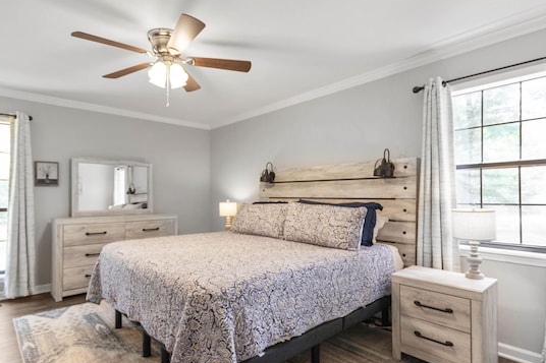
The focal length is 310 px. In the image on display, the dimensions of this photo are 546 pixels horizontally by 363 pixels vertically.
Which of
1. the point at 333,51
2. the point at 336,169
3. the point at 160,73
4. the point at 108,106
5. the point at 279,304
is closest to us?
the point at 279,304

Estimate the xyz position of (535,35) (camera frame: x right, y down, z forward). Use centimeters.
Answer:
(187, -105, 242)

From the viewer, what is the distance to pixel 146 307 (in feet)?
6.31

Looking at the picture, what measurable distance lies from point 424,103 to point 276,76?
1.44 metres

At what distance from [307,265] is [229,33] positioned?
179 cm

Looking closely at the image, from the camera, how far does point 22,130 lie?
3.53 meters

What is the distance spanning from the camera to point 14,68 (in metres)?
2.90

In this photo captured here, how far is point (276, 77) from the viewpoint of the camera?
3.37m

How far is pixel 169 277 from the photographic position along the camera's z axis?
5.74 feet

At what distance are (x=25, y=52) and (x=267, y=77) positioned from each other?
2188 mm

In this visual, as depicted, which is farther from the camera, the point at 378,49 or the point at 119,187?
the point at 119,187

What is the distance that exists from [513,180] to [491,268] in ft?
2.37

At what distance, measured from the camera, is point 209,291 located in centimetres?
151

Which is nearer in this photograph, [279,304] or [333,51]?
[279,304]

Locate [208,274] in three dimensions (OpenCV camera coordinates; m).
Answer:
(-0.37, 0.52, 1.71)

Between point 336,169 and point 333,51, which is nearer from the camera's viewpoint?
point 333,51

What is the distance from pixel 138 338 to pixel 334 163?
2643 mm

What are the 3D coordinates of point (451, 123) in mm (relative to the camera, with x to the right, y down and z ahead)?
(1480, -479, 2731)

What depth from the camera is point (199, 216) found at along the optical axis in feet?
17.6

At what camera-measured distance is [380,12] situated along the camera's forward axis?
7.32ft

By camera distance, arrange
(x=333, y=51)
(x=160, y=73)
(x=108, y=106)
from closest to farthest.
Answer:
(x=160, y=73) → (x=333, y=51) → (x=108, y=106)

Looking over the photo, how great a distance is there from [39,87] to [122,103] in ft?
3.07

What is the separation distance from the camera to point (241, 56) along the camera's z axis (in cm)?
280
